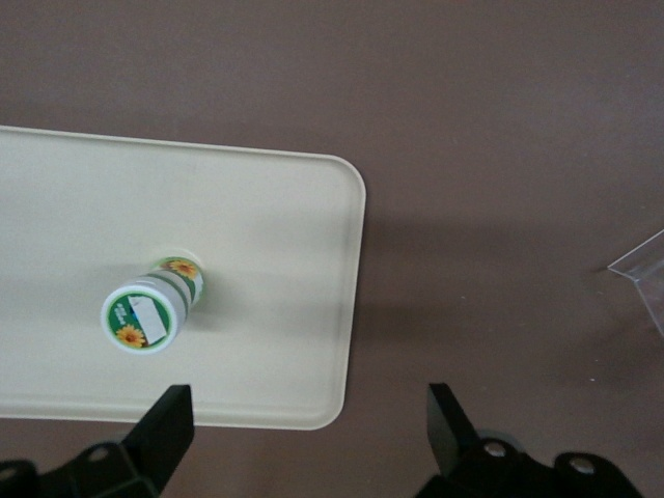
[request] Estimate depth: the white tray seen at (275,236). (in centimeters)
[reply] About 35.9 cm
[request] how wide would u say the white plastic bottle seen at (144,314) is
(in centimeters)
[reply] About 5.1 cm
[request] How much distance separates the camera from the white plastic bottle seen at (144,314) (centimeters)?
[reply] About 28.2 cm
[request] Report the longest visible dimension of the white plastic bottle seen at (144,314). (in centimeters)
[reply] About 8.9 cm
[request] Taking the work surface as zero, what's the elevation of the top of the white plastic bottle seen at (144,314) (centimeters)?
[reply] About 8.6 cm
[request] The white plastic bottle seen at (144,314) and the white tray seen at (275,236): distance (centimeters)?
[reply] About 12.6 cm
